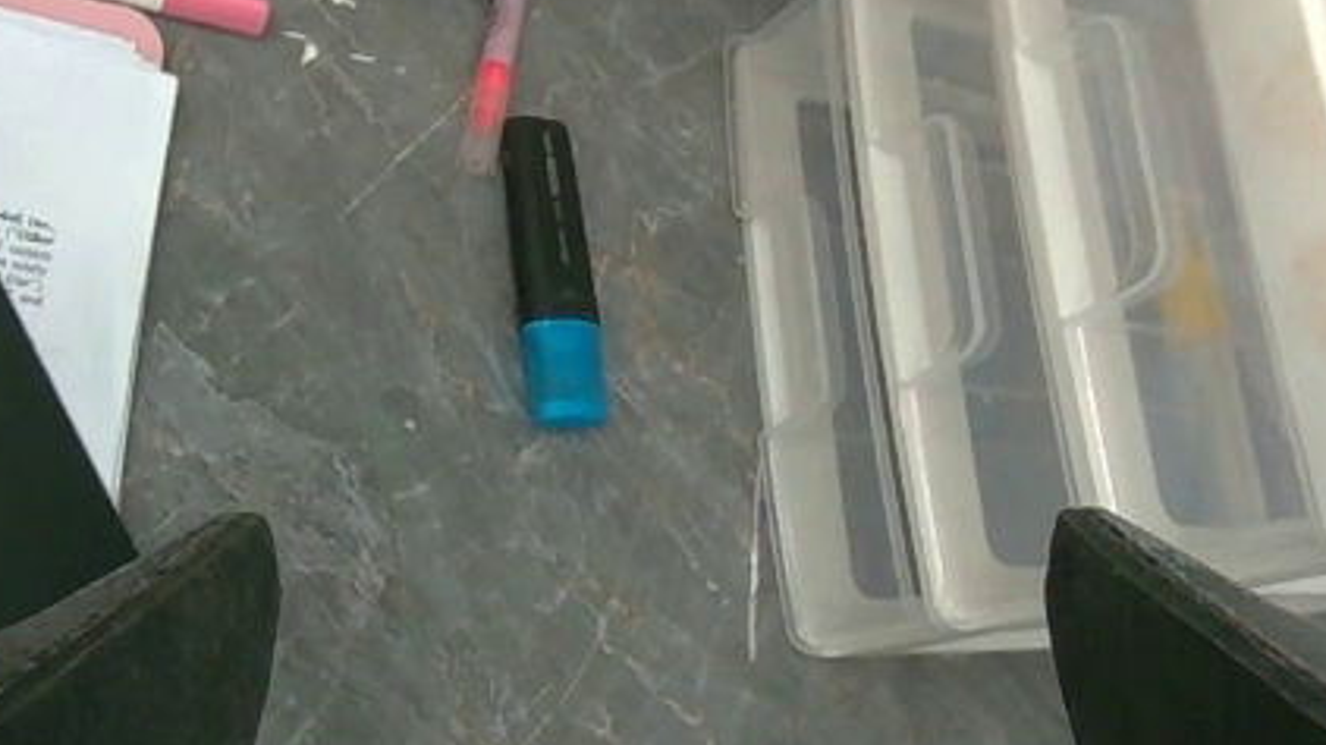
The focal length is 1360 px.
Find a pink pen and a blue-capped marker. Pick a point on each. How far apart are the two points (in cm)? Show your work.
Pink pen: pixel (510, 7), depth ≈ 46.0 cm
Blue-capped marker: pixel (548, 234), depth ≈ 43.8 cm
Gap across the image ≈ 8.0 cm
Depth gap = 46.0 − 43.8 = 2.2 cm
Distance = √(gap across the image² + depth gap²) = √(8.0² + 2.2²) = 8.3 cm
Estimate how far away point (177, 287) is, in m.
0.382
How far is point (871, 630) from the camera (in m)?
0.439
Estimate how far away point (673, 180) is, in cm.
49.1
